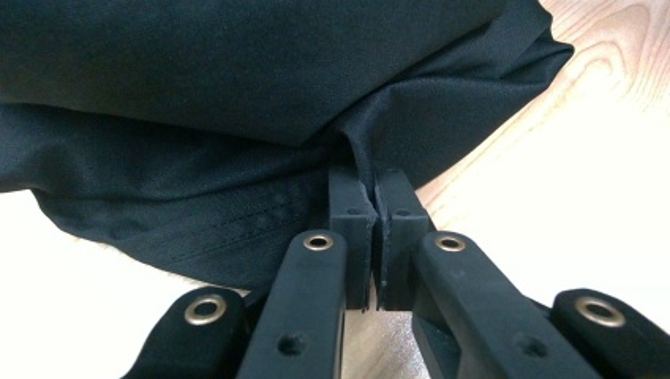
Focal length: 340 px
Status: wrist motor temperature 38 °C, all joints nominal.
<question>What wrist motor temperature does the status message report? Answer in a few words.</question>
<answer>38 °C</answer>
<question>Is the surface at x=37, y=247 less than 20 cm out from the lens? Return a boolean.</question>
<answer>true</answer>
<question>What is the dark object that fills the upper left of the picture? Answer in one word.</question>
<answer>Cloth</answer>
<question>Find the distance between the black cloth at x=237, y=119 and the camera.</question>
<answer>9.1 cm</answer>
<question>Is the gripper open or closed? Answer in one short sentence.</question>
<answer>The gripper is closed.</answer>
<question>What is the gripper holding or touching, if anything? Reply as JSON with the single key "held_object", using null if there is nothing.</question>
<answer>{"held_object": "dark cloth"}</answer>
